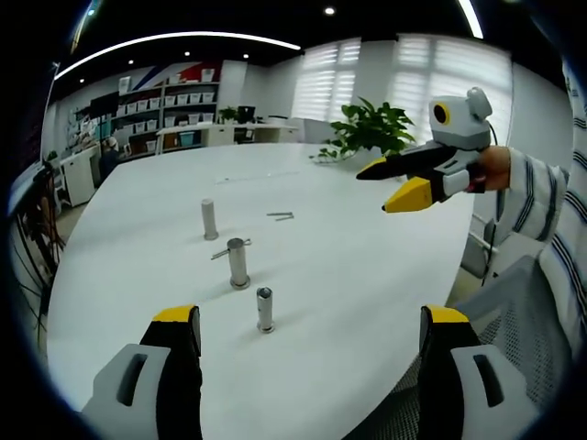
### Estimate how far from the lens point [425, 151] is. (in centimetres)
Maybe 20 cm.

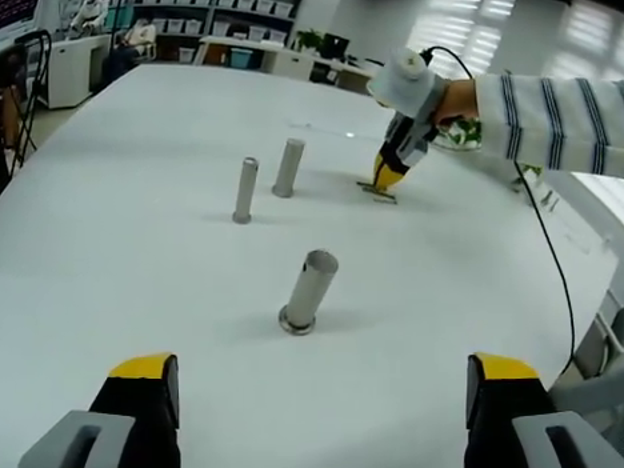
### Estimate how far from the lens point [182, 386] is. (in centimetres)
Maybe 14 cm.

